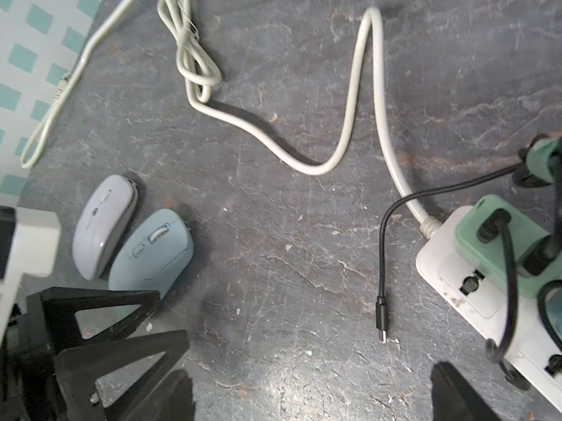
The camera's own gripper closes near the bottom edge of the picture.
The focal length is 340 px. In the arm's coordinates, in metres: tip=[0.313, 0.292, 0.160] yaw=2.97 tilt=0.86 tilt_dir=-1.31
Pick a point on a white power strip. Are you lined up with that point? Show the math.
White power strip: at (529, 344)
Spot straight below the gripper: (409, 351)
Error right in the picture ≈ 0.066 m
Error up in the picture ≈ 0.008 m
Picture right, in the arm's axes = (cos(yaw), sin(yaw)) = (cos(2.97), sin(2.97)) = (-0.985, 0.171)
Picture up, in the arm's axes = (-sin(yaw), cos(yaw)) = (-0.171, -0.985)
Move = error right × picture right + error up × picture up = 0.066 × (-0.985, 0.171) + 0.008 × (-0.171, -0.985) = (-0.066, 0.003) m
New position = tip + move = (0.313, 0.292) + (-0.066, 0.003) = (0.247, 0.295) m
Distance to move = √((-0.066)² + 0.003²) = 0.066 m
Lined up (within 0.02 m)? 0.066 ≥ 0.02, so no
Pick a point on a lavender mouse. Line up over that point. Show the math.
Lavender mouse: at (105, 226)
Spot straight below the gripper: (409, 351)
Error right in the picture ≈ -0.300 m
Error up in the picture ≈ 0.103 m
Picture right, in the arm's axes = (cos(yaw), sin(yaw)) = (cos(2.97), sin(2.97)) = (-0.985, 0.171)
Picture up, in the arm's axes = (-sin(yaw), cos(yaw)) = (-0.171, -0.985)
Move = error right × picture right + error up × picture up = -0.300 × (-0.985, 0.171) + 0.103 × (-0.171, -0.985) = (0.278, -0.153) m
New position = tip + move = (0.313, 0.292) + (0.278, -0.153) = (0.591, 0.139) m
Distance to move = √(0.278² + (-0.153)²) = 0.317 m
Lined up already (within 0.02 m)? 0.317 ≥ 0.02, so no
